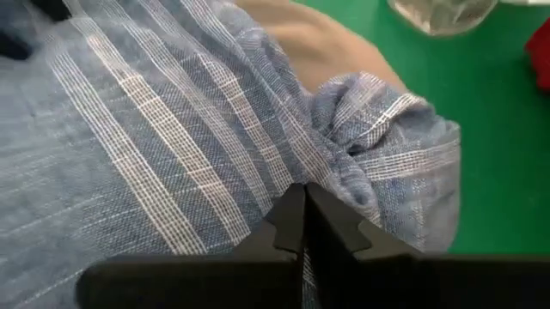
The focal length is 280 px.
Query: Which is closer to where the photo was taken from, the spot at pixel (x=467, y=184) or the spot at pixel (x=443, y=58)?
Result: That would be the spot at pixel (x=467, y=184).
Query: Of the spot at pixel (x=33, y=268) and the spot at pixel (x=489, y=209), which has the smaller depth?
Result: Closer: the spot at pixel (x=33, y=268)
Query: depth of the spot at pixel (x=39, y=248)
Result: 9.1 cm or so.
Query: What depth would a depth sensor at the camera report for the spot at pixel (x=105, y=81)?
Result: It's 11.4 cm away.
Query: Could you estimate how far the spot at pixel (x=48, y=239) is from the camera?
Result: Estimated at 9.2 cm.
